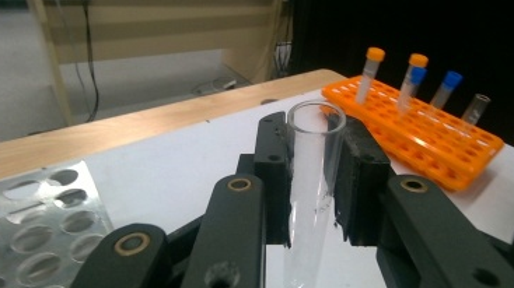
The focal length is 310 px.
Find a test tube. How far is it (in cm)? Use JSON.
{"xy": [374, 53], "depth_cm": 40.4}
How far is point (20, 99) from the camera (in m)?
1.624
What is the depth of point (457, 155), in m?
0.370
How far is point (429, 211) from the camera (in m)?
0.063
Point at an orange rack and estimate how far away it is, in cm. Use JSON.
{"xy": [447, 148], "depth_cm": 38.3}
